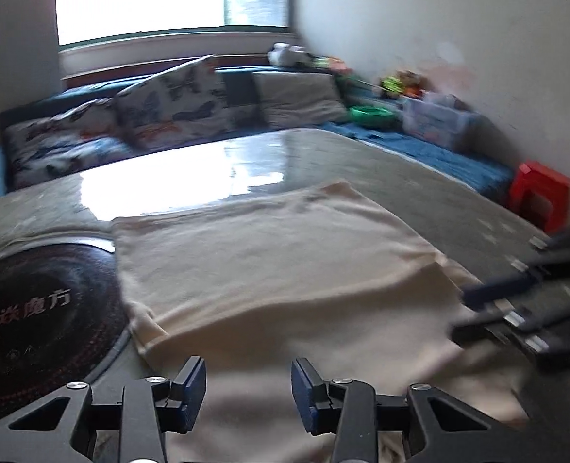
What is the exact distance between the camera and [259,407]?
0.557 ft

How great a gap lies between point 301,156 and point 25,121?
5.531 ft

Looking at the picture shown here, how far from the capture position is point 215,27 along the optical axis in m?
2.604

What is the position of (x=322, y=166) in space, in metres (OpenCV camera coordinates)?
(0.057, -0.099, 0.540)

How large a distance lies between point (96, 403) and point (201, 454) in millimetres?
85

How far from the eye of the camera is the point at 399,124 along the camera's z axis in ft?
6.941

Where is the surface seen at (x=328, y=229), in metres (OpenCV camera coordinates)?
(0.043, -0.003, 0.352)

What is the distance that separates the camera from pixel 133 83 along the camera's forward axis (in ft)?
5.736

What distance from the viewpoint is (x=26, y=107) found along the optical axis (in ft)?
4.770

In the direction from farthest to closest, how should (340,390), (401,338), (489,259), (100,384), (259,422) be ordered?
(489,259), (401,338), (100,384), (259,422), (340,390)

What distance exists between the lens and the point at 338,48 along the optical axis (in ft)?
8.543

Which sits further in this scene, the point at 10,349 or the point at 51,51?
the point at 51,51

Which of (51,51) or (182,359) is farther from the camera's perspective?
(51,51)

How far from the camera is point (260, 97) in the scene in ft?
7.148

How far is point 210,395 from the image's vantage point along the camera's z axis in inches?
6.88

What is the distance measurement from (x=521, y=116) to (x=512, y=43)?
421mm

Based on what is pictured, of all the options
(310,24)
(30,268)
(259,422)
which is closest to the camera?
(259,422)

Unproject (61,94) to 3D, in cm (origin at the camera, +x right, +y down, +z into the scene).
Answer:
(-116.8, -78.8, 158.4)

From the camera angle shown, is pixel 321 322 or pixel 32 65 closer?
pixel 321 322

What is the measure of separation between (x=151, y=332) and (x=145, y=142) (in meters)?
1.756

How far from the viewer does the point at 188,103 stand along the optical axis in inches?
73.07

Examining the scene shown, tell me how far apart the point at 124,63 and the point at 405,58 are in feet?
6.383

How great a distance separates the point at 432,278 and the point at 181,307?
0.186 meters
